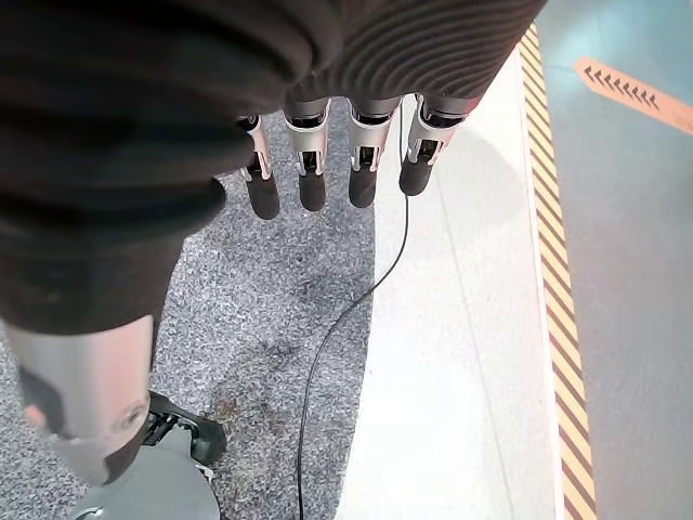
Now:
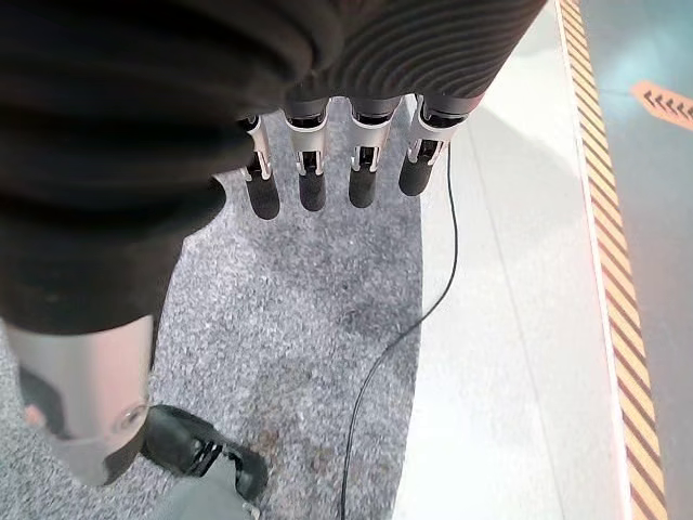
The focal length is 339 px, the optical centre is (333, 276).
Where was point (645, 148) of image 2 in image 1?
[582, 122]
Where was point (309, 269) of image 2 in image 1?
[262, 242]
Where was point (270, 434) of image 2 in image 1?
[227, 403]
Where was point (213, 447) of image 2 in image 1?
[168, 419]
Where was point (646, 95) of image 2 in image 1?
[587, 71]
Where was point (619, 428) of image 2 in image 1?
[550, 377]
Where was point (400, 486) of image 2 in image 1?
[353, 440]
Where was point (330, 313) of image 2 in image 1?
[285, 285]
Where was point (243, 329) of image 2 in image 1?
[195, 305]
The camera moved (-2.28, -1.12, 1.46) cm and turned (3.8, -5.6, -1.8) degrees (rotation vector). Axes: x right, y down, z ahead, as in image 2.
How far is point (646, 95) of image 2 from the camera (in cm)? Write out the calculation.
Same point in image 1: (587, 71)
Lens distortion: small
Corrected for the turn = (587, 71) rotated by (-3.8, 5.6, 1.8) degrees = (638, 94)
Parallax in x = 638 − 646 = -8 px, too small to triangulate
Depth ≈ 110.6 cm
